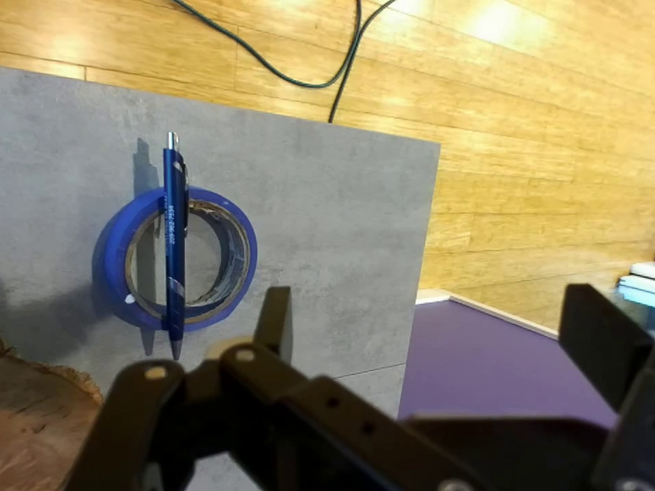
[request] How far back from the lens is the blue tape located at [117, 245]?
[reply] Approx. 11.9in.
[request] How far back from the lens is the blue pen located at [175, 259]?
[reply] Approx. 12.3in.
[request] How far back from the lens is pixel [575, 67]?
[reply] Approx. 75.6in.
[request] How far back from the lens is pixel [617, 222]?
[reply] Approx. 96.2in.
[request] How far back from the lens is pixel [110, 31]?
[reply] Approx. 39.1in.
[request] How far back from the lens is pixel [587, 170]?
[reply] Approx. 85.1in.
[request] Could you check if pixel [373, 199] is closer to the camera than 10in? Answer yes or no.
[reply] No.
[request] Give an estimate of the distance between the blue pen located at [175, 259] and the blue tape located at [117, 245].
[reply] Approx. 1.3in.
